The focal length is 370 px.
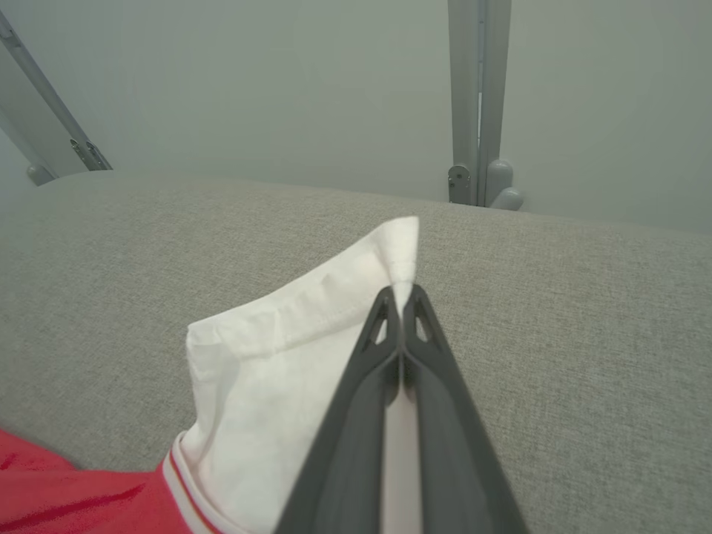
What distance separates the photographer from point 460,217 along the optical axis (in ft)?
0.90

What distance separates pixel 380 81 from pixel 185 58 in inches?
13.89

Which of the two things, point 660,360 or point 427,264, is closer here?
point 660,360

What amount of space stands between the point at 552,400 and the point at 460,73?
0.43 meters

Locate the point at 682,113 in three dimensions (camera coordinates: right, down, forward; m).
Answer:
(0.369, -0.174, 0.370)

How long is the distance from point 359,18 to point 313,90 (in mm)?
135

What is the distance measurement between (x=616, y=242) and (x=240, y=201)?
0.30 metres

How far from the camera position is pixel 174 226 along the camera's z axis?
0.33 meters

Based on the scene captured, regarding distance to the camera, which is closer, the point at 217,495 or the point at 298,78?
the point at 217,495

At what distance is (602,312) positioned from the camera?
0.19 metres

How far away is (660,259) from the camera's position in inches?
8.10

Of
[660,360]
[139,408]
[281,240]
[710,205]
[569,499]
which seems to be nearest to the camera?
[569,499]

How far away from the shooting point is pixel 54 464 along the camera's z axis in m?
0.19

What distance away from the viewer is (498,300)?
206 mm

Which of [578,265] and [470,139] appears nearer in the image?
[578,265]

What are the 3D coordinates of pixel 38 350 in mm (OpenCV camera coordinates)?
(-212, 56, 253)

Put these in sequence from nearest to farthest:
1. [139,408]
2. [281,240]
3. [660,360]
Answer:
[660,360], [139,408], [281,240]

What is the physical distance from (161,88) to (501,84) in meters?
0.61

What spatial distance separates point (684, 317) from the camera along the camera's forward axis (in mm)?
174

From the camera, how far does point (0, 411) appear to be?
0.22 metres

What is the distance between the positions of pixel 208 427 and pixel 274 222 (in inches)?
6.89

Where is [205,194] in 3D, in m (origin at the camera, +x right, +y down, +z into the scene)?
(-0.145, -0.070, 0.364)

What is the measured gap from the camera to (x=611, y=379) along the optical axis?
0.524ft
